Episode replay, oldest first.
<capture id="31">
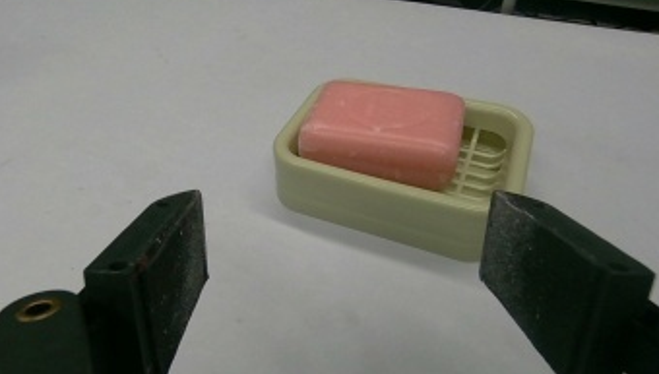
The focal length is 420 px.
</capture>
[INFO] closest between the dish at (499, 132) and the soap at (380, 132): the soap
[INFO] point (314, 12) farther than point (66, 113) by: 10 cm
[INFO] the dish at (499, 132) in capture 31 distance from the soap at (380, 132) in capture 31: 7 cm
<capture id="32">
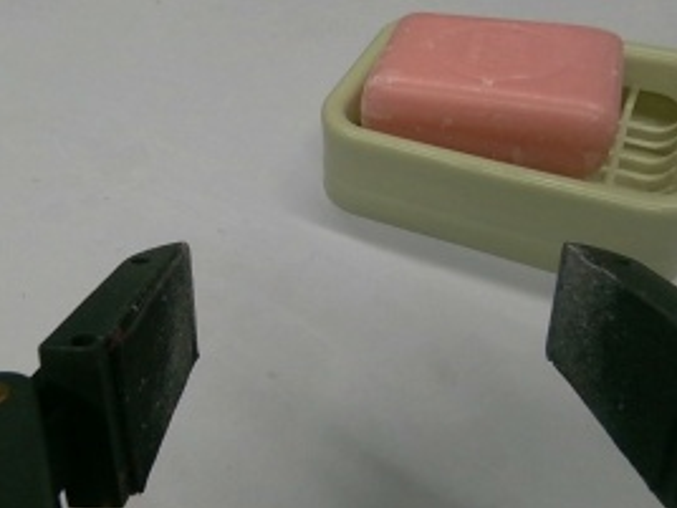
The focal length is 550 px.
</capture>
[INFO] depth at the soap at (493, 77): 17 cm
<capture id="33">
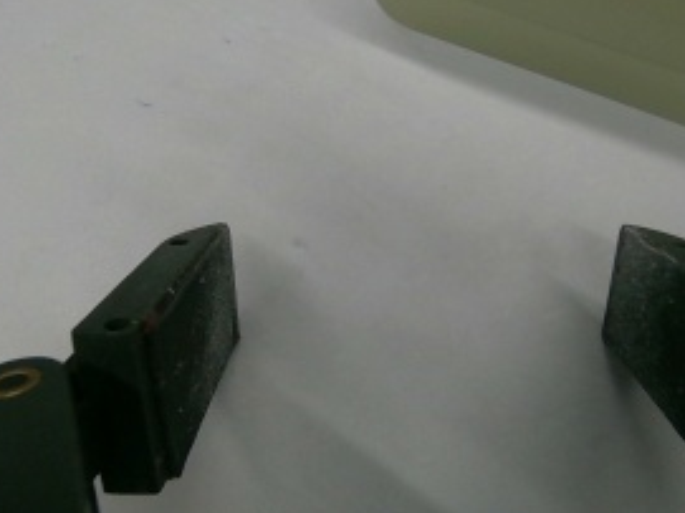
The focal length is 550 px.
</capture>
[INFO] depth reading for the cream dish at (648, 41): 11 cm
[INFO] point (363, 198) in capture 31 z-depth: 20 cm
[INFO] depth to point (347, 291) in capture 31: 19 cm
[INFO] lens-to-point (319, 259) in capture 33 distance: 11 cm
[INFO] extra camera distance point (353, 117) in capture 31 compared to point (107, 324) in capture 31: 14 cm
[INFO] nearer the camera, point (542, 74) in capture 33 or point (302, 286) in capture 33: point (302, 286) in capture 33
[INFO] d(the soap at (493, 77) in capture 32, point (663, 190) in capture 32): 7 cm
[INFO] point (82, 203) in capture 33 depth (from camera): 12 cm
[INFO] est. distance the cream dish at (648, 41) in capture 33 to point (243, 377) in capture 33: 11 cm
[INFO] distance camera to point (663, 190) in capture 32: 18 cm
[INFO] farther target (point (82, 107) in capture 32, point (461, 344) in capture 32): point (82, 107) in capture 32
